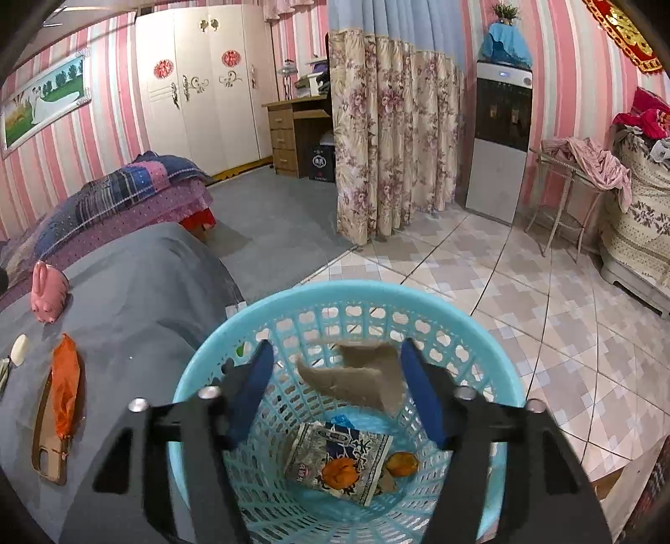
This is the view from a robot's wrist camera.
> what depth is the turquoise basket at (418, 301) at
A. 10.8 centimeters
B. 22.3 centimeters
B
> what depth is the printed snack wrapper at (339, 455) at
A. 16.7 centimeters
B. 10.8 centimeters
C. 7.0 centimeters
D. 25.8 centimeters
D
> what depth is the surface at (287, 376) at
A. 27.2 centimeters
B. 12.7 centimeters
A
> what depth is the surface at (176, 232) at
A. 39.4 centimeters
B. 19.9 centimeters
A
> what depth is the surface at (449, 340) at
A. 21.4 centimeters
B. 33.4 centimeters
A
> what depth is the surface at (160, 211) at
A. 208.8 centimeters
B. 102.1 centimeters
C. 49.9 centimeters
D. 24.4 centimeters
B
